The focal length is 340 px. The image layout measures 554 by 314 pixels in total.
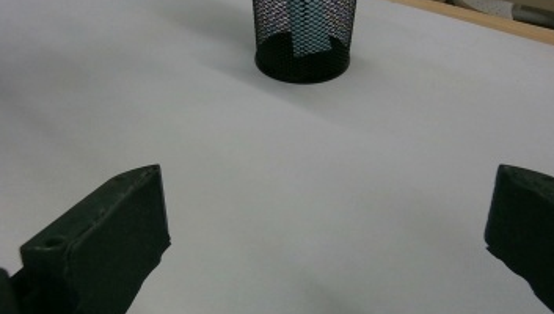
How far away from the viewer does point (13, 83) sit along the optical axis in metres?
0.282

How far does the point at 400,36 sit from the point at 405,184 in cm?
19.6

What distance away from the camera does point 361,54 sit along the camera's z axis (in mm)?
307

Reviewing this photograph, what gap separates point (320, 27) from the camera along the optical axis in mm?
246

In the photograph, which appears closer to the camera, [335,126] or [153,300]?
[153,300]

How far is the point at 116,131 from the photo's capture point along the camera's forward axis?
0.238 metres

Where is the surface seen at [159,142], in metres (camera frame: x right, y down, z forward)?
(-0.077, -0.010, 0.228)

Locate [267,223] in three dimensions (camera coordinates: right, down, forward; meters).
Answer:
(-0.005, 0.035, 0.181)

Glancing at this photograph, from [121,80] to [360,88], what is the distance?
0.193 metres

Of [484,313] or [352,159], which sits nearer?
[484,313]

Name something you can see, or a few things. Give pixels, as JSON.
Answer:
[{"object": "mesh", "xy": [305, 18]}]

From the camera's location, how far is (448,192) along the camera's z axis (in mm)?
191

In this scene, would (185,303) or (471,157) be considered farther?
(471,157)

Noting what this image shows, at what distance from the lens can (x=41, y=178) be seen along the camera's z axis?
0.684ft

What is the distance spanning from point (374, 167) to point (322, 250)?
0.218 feet

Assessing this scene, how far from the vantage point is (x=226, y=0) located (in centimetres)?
40.3

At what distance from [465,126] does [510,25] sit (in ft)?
0.765

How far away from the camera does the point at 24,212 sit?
19.1 centimetres
